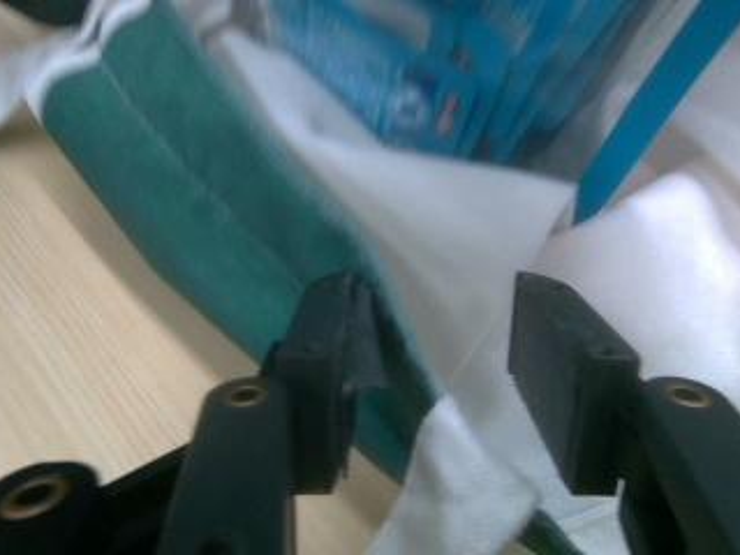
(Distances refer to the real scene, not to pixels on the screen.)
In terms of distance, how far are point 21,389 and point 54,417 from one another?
1.5 centimetres

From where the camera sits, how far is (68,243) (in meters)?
0.18

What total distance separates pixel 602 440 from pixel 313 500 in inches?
3.91

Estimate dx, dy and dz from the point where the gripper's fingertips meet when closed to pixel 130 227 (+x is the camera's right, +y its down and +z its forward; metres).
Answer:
(-0.084, -0.021, 0.041)

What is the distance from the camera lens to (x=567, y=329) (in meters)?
0.08

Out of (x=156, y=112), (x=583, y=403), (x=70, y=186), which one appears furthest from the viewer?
(x=70, y=186)

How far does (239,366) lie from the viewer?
0.539 feet

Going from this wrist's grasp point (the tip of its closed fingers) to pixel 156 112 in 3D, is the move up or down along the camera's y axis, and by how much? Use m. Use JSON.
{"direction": "up", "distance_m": 0.051}

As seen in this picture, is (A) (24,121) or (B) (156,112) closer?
(B) (156,112)

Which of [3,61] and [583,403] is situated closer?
[583,403]

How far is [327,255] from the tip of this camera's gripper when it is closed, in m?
0.03

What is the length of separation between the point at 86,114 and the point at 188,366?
8.1 cm

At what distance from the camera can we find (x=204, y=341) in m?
0.17

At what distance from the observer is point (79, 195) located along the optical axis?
0.634 feet

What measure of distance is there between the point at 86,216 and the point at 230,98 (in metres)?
0.10

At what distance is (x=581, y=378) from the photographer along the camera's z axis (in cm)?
6.9

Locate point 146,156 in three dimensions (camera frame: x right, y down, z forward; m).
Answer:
(-0.062, -0.034, 0.141)

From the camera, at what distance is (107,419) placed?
6.13 inches

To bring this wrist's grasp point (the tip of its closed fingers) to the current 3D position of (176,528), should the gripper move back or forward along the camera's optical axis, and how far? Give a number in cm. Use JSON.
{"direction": "back", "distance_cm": 6.5}

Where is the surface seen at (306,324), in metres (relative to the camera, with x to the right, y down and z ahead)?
(-0.010, 0.007, 0.079)

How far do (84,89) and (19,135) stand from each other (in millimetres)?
84

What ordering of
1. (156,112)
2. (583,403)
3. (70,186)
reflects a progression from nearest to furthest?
(583,403) → (156,112) → (70,186)

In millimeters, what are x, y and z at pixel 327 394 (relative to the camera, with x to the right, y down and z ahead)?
(-6, 16, 70)

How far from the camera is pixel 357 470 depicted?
0.15 meters

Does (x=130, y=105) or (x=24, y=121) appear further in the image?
(x=24, y=121)

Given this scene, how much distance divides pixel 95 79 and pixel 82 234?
64mm

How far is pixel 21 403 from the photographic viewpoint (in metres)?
0.16
